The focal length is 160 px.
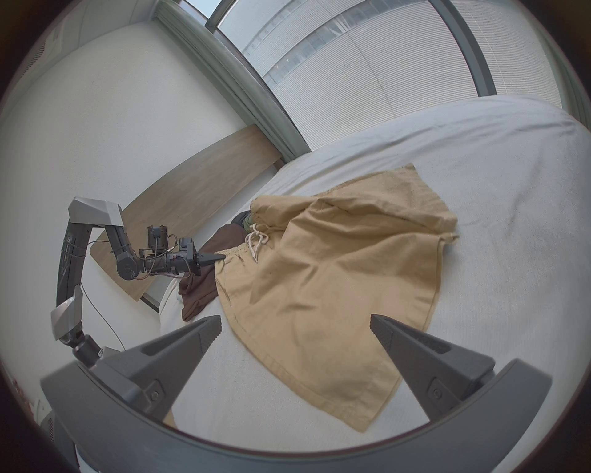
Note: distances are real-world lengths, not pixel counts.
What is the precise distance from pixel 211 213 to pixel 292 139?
33.43 inches

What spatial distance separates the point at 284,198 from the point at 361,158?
0.33 meters

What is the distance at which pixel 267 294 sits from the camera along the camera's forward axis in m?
0.26

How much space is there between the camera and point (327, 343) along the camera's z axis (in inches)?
6.02

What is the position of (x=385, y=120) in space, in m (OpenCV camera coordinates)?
(0.604, -0.784, 0.841)

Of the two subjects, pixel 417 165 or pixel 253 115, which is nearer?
pixel 417 165

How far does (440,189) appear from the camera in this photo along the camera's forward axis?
19.7 centimetres

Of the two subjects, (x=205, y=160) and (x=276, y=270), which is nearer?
(x=276, y=270)

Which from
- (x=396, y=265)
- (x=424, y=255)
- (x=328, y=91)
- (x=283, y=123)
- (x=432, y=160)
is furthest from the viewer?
(x=283, y=123)

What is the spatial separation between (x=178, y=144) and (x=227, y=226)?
32.94 inches

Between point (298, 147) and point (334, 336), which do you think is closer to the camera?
point (334, 336)

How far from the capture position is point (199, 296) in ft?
1.23

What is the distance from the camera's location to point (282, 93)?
3.301ft

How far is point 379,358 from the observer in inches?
4.44

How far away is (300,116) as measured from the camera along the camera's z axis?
1092mm

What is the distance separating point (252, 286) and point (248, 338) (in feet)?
0.31

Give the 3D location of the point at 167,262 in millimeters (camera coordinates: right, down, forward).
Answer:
(-310, 61, 324)

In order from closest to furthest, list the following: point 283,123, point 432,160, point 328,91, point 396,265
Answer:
1. point 396,265
2. point 432,160
3. point 328,91
4. point 283,123

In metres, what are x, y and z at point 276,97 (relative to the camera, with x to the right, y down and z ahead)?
(-0.157, -1.140, 1.043)

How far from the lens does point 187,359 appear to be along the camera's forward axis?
0.174 feet

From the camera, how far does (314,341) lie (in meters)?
0.16

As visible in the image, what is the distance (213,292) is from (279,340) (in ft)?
0.89

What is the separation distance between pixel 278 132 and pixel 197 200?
32.41 inches
